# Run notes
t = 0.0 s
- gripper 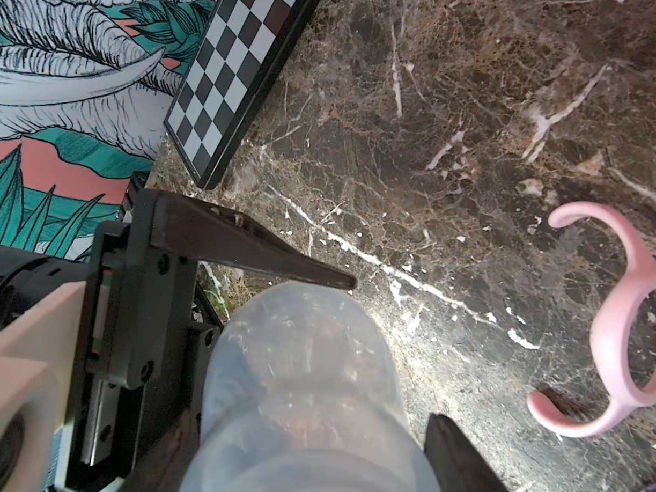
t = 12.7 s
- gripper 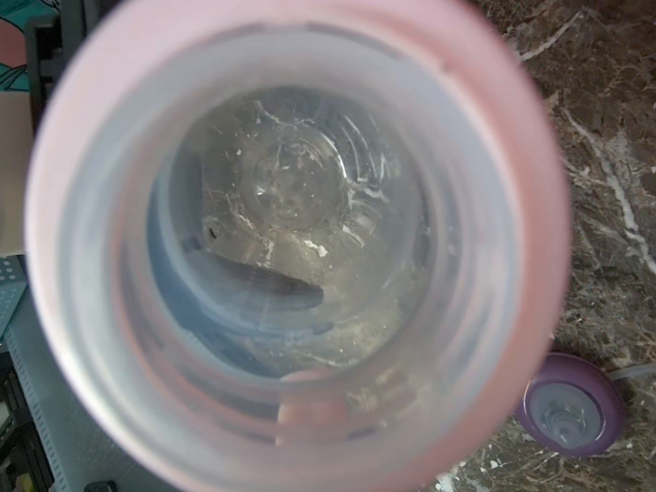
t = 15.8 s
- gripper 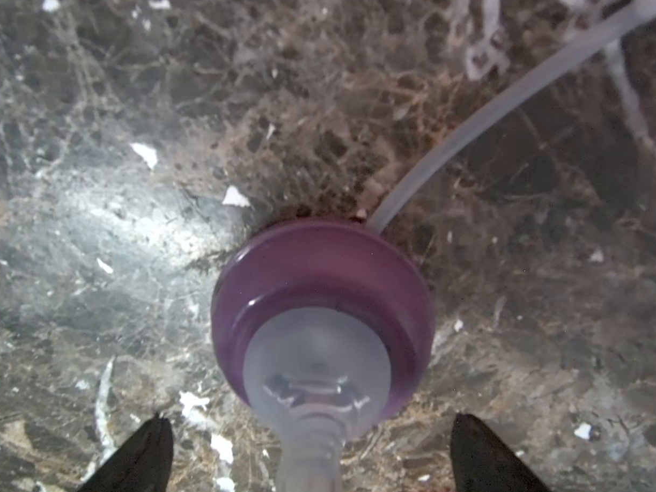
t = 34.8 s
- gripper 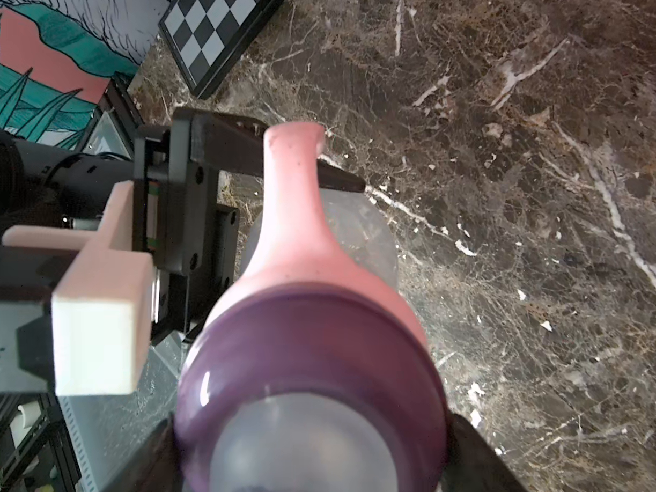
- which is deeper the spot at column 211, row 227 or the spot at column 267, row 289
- The spot at column 211, row 227
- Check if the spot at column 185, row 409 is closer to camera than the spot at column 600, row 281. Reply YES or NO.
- YES
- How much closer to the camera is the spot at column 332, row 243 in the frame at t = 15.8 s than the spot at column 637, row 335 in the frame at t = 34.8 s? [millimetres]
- 191 mm
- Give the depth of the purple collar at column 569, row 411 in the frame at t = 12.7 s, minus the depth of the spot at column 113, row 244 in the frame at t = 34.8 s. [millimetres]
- 150 mm
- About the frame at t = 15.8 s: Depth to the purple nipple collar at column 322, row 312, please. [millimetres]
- 93 mm
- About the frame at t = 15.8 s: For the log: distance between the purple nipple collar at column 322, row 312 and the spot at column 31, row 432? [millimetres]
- 143 mm
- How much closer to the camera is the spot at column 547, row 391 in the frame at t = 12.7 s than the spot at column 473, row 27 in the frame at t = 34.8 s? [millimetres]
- 65 mm
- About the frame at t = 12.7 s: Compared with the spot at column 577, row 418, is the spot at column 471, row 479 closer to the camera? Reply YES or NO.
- NO
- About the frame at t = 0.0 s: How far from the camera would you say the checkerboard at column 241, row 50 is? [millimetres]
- 420 mm
